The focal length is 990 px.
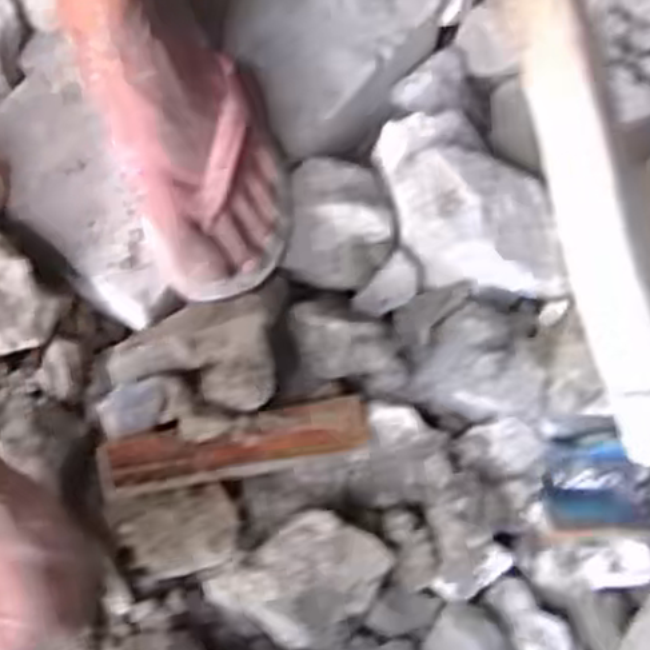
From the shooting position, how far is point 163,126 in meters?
0.629

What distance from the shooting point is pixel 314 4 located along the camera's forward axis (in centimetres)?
73.9

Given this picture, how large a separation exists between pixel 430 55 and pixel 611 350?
31.4 cm

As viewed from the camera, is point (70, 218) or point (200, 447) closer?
point (200, 447)

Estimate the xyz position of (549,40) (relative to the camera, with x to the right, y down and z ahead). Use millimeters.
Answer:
(102, -132, 474)

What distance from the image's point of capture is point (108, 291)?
0.667 m

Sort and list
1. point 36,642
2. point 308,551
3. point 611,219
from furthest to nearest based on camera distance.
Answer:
point 308,551, point 611,219, point 36,642

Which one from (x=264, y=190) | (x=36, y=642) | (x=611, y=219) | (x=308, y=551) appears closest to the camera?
(x=36, y=642)

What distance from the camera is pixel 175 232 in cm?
63.3

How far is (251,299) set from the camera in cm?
61.5

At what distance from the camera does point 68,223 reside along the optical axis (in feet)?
2.228

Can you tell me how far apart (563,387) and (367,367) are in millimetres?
123

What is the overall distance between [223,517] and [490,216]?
0.264 metres

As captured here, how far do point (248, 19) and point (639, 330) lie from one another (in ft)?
1.246

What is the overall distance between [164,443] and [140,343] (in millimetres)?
69

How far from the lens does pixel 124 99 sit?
0.626m

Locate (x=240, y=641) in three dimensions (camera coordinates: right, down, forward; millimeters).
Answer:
(-52, 192, 600)

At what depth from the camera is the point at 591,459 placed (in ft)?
2.102

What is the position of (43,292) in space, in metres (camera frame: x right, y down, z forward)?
(-0.182, -0.021, 0.624)

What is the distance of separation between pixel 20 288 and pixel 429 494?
286 millimetres

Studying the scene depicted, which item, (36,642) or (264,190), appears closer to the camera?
(36,642)

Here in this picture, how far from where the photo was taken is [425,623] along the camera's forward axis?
2.049 ft

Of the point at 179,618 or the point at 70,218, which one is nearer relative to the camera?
the point at 179,618
